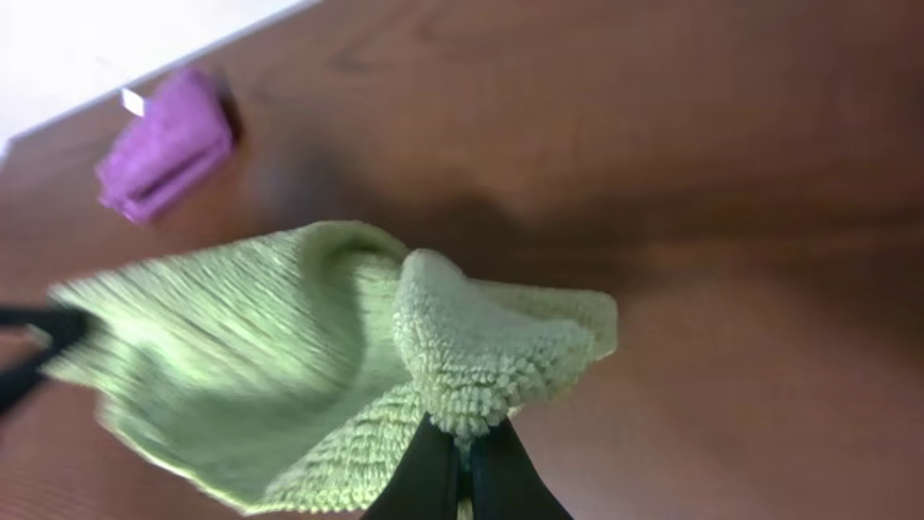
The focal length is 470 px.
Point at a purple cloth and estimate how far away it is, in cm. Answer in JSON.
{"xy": [175, 143], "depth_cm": 46.5}
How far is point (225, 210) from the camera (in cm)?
45.5
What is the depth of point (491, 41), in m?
0.37
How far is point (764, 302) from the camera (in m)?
0.23
